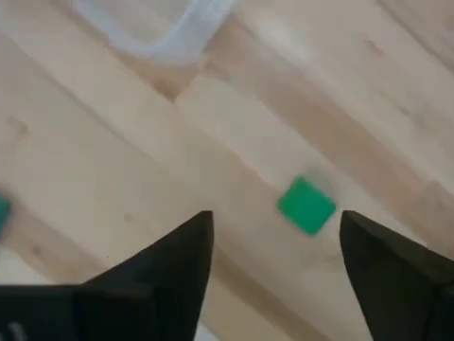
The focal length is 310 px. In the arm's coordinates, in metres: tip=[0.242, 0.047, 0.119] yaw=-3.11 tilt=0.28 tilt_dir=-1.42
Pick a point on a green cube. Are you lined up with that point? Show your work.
Green cube: at (306, 206)
Spot straight below the gripper: (269, 182)
Offset right in the image ≈ 0.027 m
Offset up in the image ≈ -0.015 m
Image right, in the arm's axes = (cos(yaw), sin(yaw)) = (cos(-3.11), sin(-3.11)) = (-1.000, -0.032)
Image up, in the arm's axes = (-sin(yaw), cos(yaw)) = (0.032, -1.000)
Move = offset right × image right + offset up × image up = 0.027 × (-1.000, -0.032) + (-0.015) × (0.032, -1.000) = (-0.027, 0.014) m
New position = tip + move = (0.242, 0.047) + (-0.027, 0.014) = (0.215, 0.061) m
Distance to move = √((-0.027)² + 0.014²) = 0.030 m
Lined up (within 0.02 m)? 0.030 ≥ 0.02, so no
